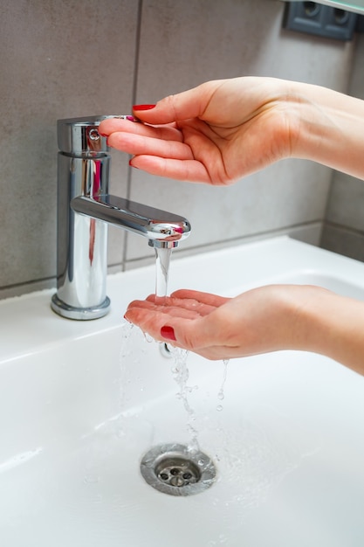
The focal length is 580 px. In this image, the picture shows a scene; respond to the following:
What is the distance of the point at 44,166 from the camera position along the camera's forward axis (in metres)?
0.59

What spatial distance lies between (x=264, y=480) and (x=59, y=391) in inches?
8.1

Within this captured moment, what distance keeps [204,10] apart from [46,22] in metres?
0.21

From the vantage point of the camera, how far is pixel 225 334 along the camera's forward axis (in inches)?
17.6

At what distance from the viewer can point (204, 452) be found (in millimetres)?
566

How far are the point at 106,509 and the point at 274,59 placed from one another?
61cm

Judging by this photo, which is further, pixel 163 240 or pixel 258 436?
pixel 258 436

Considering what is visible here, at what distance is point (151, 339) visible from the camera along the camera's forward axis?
0.59 metres

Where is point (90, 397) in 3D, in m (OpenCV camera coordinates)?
(-0.09, 0.12, 0.57)

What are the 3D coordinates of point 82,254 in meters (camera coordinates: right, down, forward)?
(-0.10, -0.02, 0.57)

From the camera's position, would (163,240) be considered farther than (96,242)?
No

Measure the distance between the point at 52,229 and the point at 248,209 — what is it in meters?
0.34

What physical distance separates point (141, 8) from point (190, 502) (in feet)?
1.62

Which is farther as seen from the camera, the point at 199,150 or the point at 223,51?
the point at 223,51

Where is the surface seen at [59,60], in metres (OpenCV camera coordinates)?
(-0.12, -0.21, 0.57)

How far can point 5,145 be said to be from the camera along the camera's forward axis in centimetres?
55

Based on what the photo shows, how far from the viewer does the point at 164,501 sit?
0.50 meters

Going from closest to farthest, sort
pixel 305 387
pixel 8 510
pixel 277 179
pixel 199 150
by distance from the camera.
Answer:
1. pixel 8 510
2. pixel 199 150
3. pixel 305 387
4. pixel 277 179

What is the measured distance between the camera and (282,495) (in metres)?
0.52

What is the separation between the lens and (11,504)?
0.47 metres

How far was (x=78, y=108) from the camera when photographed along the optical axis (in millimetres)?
598

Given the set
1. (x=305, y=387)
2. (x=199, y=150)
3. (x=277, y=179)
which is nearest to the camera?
(x=199, y=150)

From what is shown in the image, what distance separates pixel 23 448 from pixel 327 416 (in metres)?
0.31
